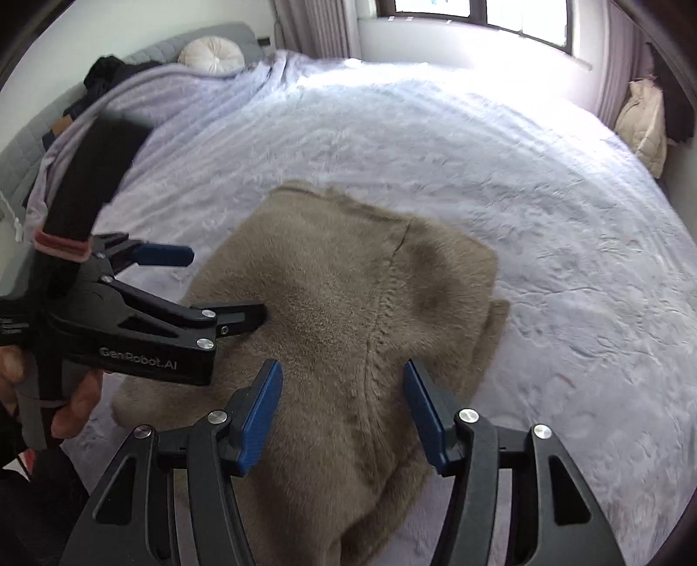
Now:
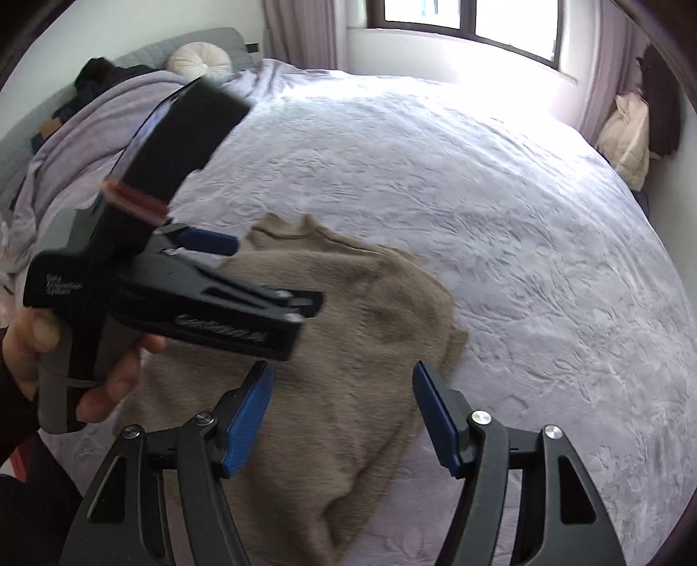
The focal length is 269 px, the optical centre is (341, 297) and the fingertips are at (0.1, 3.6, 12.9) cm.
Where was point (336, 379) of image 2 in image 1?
[358, 356]
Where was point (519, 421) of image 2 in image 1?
[565, 402]
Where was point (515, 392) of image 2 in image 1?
[561, 369]
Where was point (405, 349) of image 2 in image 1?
[438, 321]
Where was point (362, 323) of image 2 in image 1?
[390, 291]
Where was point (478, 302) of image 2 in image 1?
[515, 273]
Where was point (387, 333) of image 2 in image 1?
[418, 303]
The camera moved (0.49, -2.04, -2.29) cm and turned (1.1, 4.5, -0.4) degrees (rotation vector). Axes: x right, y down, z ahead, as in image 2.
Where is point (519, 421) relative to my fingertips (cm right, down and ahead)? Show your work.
Same point in image 1: (565, 402)
Lens distortion: too large to triangulate
Depth: about 15.5 cm
Right of the camera: about 13.5 cm
Down from the camera: about 9.5 cm
From the fingertips = (right, down, depth) - fingertips = (13.5, 9.5, 15.5) - (0.1, 3.6, 12.9) = (13.4, 5.9, 2.6) cm
Would the fingertips close on that exact spot? no
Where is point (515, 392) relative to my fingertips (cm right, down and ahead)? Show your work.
Same point in image 1: (561, 369)
Lens distortion: too large to triangulate
Depth: about 17.1 cm
Right of the camera: about 13.8 cm
Down from the camera: about 7.5 cm
From the fingertips = (right, down, depth) - fingertips = (13.8, 7.5, 17.1) - (0.1, 3.6, 12.9) = (13.7, 3.9, 4.2) cm
Would the fingertips close on that exact spot? no
